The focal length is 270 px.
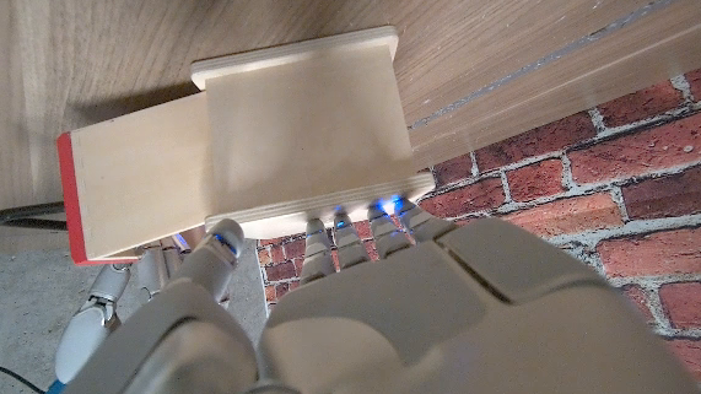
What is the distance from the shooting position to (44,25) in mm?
135

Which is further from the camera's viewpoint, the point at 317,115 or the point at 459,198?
the point at 459,198

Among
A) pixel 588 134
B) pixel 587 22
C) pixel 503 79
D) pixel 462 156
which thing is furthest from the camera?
pixel 462 156

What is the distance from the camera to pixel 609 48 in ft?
0.952

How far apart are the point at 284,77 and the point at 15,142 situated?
0.250 metres

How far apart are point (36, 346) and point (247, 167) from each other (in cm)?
85.1

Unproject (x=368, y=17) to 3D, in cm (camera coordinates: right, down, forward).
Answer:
(1.2, -10.9, 18.2)

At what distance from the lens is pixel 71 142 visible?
0.602 ft

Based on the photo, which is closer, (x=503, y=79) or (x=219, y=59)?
(x=219, y=59)

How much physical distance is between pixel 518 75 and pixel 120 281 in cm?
43.8

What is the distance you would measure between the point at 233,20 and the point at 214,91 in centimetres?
4.6

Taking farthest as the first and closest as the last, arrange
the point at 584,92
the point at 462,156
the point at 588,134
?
the point at 462,156 > the point at 588,134 > the point at 584,92

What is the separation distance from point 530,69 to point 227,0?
0.297 metres

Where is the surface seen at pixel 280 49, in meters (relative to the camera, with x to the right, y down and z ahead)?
(-0.049, -0.094, 0.188)

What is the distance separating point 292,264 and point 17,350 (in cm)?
68.7

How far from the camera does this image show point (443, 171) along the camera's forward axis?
2.045 ft

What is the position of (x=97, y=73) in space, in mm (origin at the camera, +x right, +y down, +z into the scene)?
(-168, -76, 172)

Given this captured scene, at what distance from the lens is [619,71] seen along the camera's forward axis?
34.9 centimetres

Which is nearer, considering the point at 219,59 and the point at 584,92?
the point at 219,59

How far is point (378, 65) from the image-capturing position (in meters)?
0.191

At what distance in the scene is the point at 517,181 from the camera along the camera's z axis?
0.527 meters

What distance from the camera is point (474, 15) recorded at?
0.201 meters

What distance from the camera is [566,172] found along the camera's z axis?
1.571 feet
